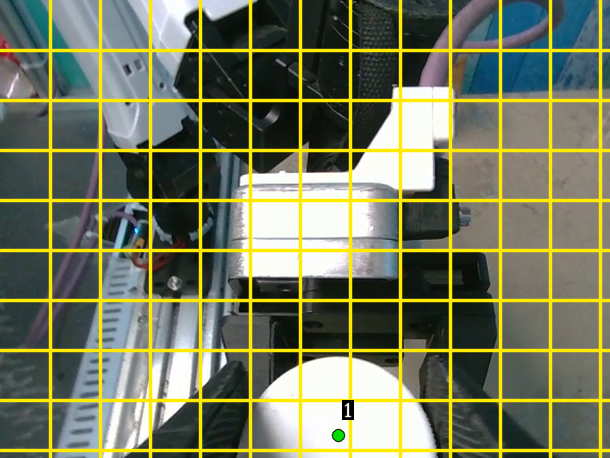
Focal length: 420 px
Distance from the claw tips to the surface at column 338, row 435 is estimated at 1.6 cm.
